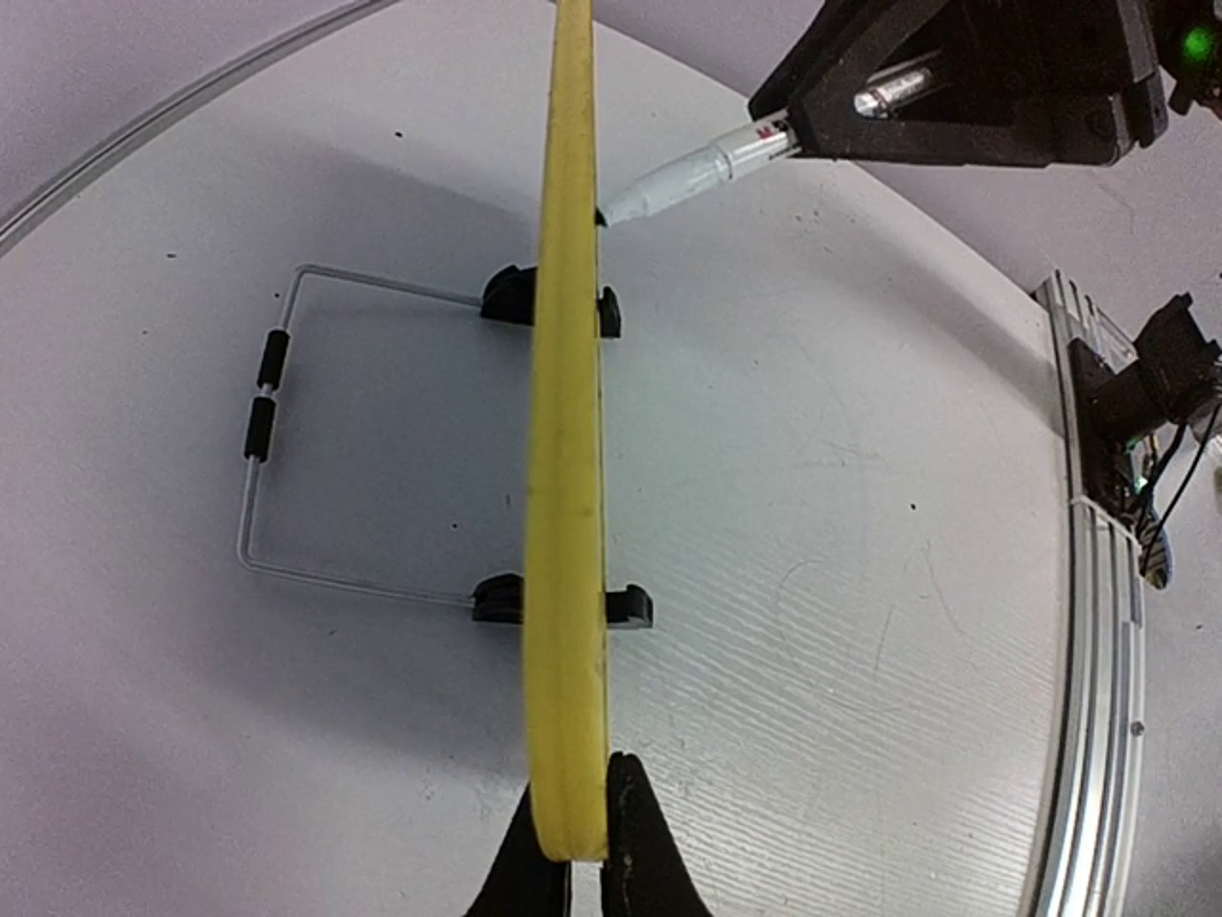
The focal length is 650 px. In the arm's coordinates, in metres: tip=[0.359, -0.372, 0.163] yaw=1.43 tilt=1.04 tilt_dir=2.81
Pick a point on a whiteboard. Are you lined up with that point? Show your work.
Whiteboard: pixel (764, 478)
Where the gripper would land if lowered vertically: (474, 793)
Offset right in the picture ≈ 0.141 m
Offset up in the picture ≈ 0.159 m
Picture right, in the arm's axes = (cos(yaw), sin(yaw)) = (cos(1.43), sin(1.43)) = (0.140, 0.990)
Picture up, in the arm's axes = (-sin(yaw), cos(yaw)) = (-0.990, 0.140)
Move = offset right × picture right + offset up × picture up = 0.141 × (0.140, 0.990) + 0.159 × (-0.990, 0.140) = (-0.138, 0.162) m
Target = tip + move = (0.359, -0.372) + (-0.138, 0.162) = (0.221, -0.210) m
Length of the move = √((-0.138)² + 0.162²) = 0.213 m
Lined up (within 0.02 m)? 0.213 ≥ 0.02, so no
